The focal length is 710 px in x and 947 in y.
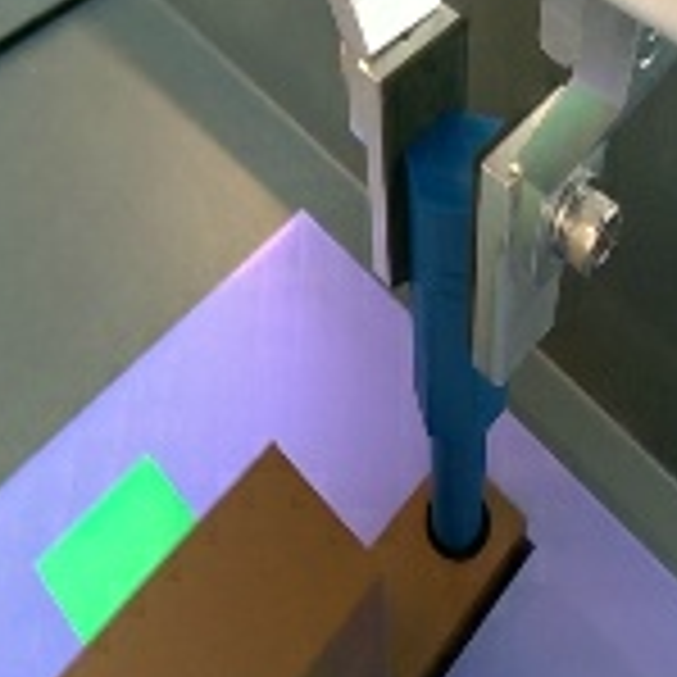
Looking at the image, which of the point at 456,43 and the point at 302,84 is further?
the point at 302,84

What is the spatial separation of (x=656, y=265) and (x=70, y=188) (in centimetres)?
27.8

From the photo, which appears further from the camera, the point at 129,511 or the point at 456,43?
the point at 129,511

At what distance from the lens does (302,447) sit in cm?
23.1

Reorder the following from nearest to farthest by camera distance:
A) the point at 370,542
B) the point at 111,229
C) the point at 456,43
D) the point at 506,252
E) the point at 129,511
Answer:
the point at 506,252 < the point at 456,43 < the point at 129,511 < the point at 370,542 < the point at 111,229

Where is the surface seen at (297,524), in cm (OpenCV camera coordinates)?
(-0.7, 2.6, 13.0)

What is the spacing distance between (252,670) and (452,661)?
0.314 ft

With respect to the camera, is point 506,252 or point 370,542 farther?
point 370,542

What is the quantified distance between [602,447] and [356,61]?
196mm

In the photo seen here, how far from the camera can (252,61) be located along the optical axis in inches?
15.68

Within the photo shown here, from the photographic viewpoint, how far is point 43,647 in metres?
0.21

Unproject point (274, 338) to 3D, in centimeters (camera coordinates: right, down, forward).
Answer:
(-2.2, 0.0, 25.3)

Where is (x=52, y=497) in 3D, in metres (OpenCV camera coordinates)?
(-0.089, 0.038, 0.230)

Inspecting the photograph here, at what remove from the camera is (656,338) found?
0.26m

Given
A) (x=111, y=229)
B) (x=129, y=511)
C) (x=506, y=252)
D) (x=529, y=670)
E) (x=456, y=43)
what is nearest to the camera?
(x=506, y=252)

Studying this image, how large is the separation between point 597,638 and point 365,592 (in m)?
0.10

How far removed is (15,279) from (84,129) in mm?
78

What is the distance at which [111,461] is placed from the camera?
0.23 metres

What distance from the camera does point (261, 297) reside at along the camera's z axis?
26.2 cm

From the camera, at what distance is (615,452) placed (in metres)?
0.28

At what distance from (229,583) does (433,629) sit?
84mm

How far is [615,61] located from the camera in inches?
3.90

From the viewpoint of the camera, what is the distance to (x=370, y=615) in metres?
0.13
